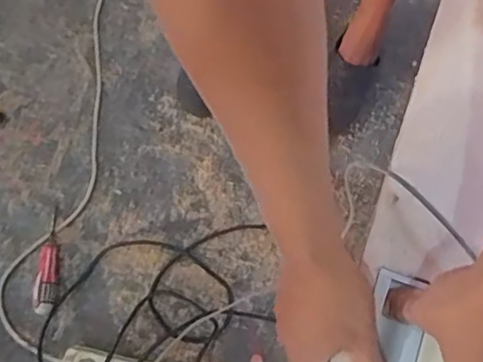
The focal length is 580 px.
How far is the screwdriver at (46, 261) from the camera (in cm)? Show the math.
Edge pixels: (57, 207), (42, 316)
Physical size across the line of sight ≈ 19.1 cm
Size in the image = √((57 − 42)² + (316 − 207)²) = 110 px
Depth = focal length × physical size / size in the image = 580 × 19.1 / 110 = 100.7 cm
